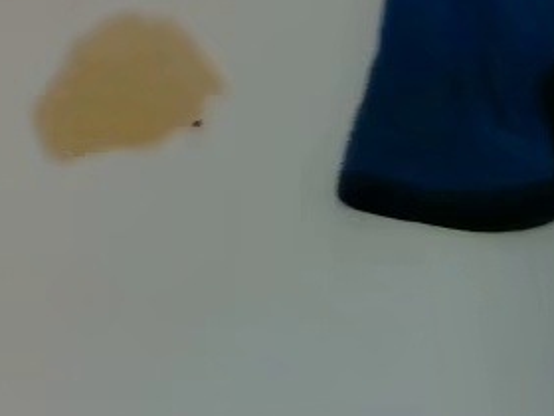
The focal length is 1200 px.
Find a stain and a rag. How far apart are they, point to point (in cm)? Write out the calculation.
Stain: pixel (127, 86), depth: about 53.8 cm
Rag: pixel (475, 123), depth: about 51.4 cm
Difference across the image: about 15.5 cm
Depth difference = 53.8 - 51.4 = 2.4 cm
Distance = sqrt(difference across the image^2 + depth difference^2) = sqrt(15.5^2 + 2.4^2) = 15.7 cm
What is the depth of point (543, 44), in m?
0.525
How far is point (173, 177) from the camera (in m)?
0.521
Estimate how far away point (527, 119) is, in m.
0.514
